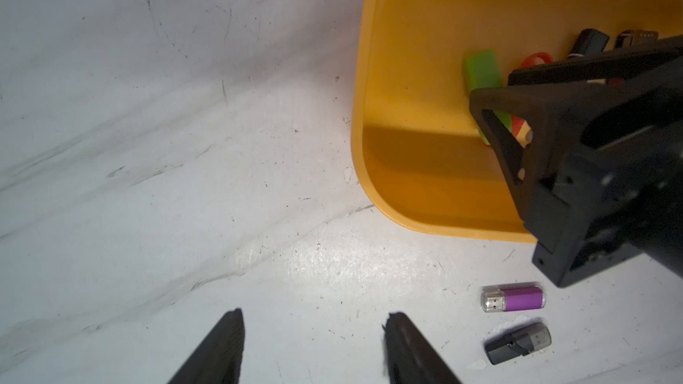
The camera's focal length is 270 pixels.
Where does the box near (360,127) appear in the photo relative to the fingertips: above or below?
above
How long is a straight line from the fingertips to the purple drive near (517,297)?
8.3 in
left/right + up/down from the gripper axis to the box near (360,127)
0.8 in to the right, then 1.9 in up
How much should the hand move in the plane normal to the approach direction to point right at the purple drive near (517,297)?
6.5 in to the right, then 3.8 in down
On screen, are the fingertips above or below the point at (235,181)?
below
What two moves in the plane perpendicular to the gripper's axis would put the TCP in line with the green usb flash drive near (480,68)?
4.2 in to the right, then 2.7 in up
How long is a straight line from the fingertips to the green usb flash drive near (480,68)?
7.1 in
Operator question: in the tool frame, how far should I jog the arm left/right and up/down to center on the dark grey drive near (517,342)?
6.7 in to the right, then 5.3 in down
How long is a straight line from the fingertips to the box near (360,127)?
3.4 in
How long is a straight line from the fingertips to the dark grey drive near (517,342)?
9.2 in
